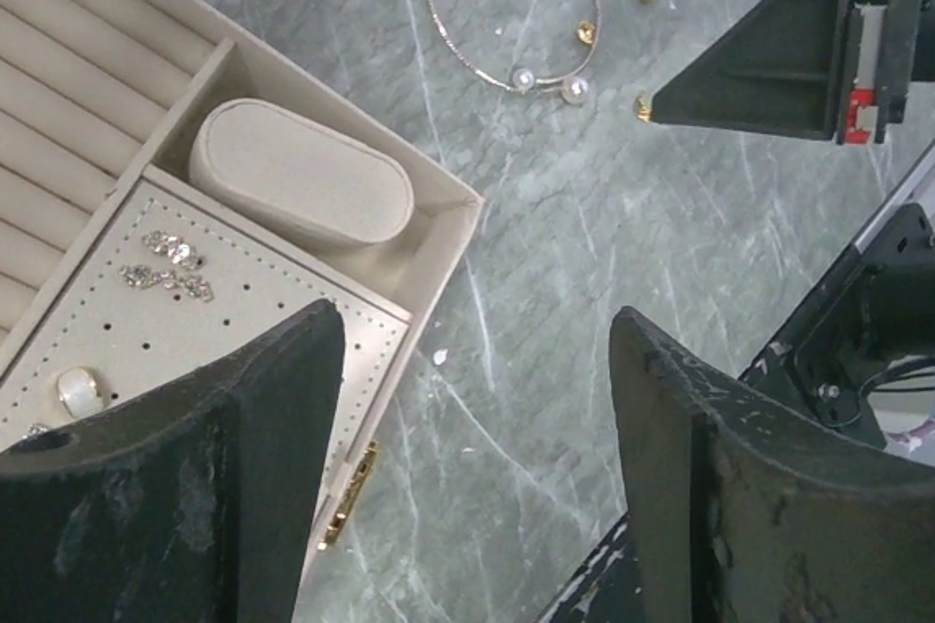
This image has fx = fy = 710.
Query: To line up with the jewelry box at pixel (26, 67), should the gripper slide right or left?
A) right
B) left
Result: B
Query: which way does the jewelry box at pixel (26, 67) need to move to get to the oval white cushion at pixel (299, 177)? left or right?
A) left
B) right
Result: B
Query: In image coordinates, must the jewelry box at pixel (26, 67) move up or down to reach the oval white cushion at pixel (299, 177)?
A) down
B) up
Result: A
